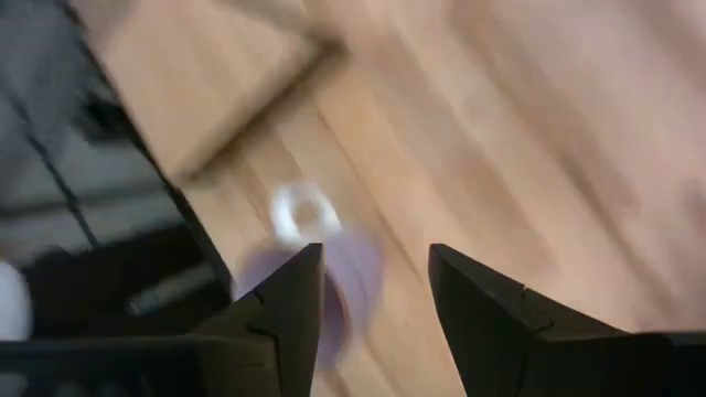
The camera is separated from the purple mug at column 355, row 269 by 229 millimeters.
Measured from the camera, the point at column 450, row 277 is 92 millimeters away.
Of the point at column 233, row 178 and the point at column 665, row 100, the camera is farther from the point at column 233, row 178.
